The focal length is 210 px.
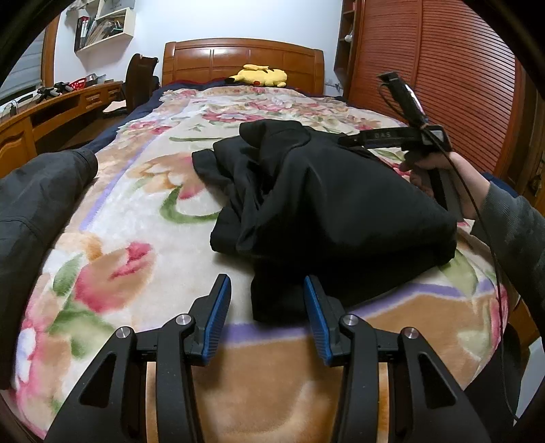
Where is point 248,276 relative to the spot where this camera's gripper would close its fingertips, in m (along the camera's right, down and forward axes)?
(-0.014, -0.001, 0.021)

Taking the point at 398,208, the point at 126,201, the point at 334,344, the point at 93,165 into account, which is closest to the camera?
the point at 334,344

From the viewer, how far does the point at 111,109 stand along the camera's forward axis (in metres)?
0.922

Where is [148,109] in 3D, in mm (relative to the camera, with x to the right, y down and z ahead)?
(-550, -558, 742)

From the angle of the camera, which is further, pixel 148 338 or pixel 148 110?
pixel 148 110

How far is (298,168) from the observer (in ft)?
0.344

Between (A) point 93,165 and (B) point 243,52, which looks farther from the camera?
(B) point 243,52

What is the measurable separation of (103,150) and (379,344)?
56.9 centimetres

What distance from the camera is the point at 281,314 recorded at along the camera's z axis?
116 mm

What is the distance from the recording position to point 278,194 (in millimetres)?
102

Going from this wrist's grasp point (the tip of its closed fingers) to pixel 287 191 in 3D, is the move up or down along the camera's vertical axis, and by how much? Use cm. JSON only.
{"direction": "up", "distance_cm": 5.4}

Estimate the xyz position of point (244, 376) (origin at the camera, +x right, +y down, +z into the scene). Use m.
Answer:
(-0.012, 0.076, 0.091)

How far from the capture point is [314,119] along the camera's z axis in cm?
68.5

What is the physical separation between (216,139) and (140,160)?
159 millimetres

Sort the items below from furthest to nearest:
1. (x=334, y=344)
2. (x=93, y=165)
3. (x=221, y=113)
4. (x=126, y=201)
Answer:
(x=221, y=113) > (x=93, y=165) > (x=126, y=201) > (x=334, y=344)

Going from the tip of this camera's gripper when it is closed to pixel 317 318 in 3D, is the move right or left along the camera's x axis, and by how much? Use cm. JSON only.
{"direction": "right", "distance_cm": 2.2}

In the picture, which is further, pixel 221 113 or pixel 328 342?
pixel 221 113

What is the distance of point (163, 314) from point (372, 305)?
14.2 centimetres

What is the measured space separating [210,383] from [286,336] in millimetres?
52

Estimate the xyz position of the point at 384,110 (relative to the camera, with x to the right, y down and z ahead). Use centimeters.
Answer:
(77.6, -79.5, 107.2)

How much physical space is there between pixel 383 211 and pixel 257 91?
1.452m

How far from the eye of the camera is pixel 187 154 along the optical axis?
0.325m

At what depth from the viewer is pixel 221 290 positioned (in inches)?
4.04

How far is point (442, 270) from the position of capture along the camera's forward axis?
6.19 inches

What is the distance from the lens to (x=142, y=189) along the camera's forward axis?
235mm

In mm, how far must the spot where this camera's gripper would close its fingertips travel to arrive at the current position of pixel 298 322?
30

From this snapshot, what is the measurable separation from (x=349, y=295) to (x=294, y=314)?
0.128 ft
